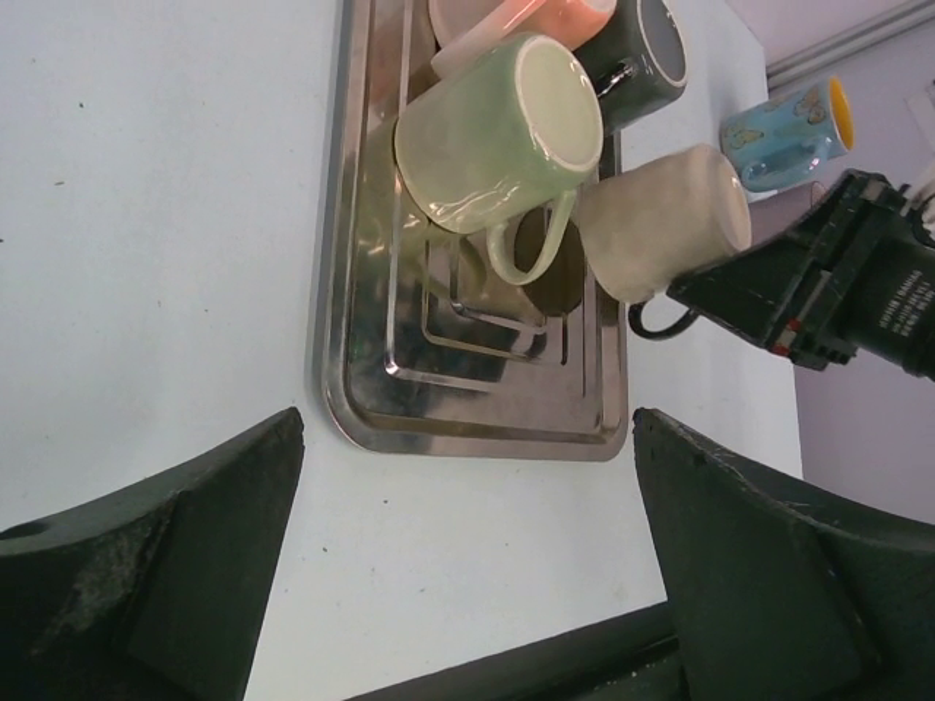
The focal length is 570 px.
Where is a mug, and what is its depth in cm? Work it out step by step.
Position in the image: (777, 142)
Edges: (774, 99), (808, 179)
Apparent span = sqrt((808 - 774)^2 + (179 - 99)^2) = 87 px
True span ≈ 9.8 cm
Distance = focal length * true span / apparent span = 570 * 9.8 / 87 = 64.2 cm
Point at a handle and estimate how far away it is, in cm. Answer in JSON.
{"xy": [501, 262], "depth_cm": 35.5}
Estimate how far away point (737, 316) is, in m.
0.329
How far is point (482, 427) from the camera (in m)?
0.345
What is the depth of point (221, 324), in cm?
24.8
